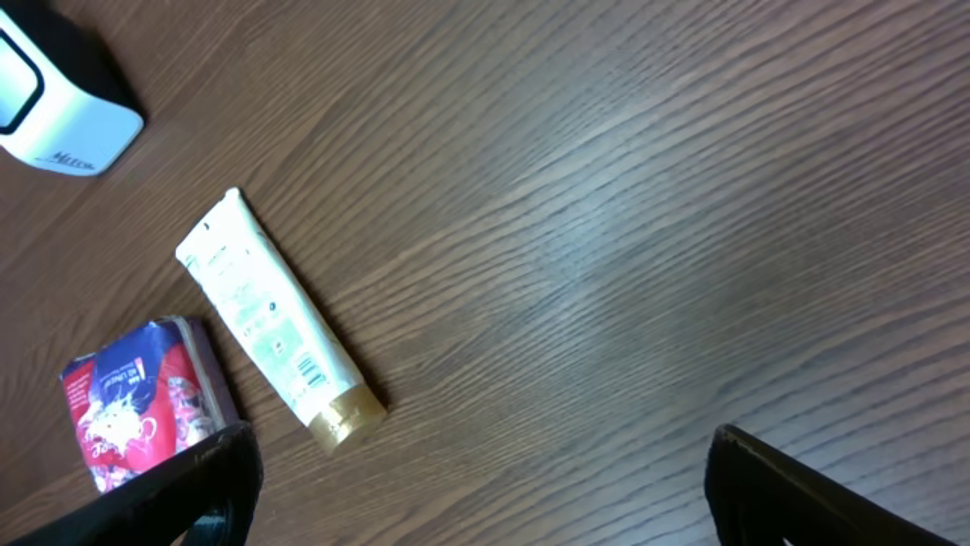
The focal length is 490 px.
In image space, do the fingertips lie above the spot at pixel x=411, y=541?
Yes.
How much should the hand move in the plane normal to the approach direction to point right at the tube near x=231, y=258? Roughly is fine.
Move 7 inches to the left and 3 inches down.
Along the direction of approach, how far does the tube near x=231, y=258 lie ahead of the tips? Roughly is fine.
About 10 inches, forward only.
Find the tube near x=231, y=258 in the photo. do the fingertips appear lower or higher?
The fingertips are lower in the photo.
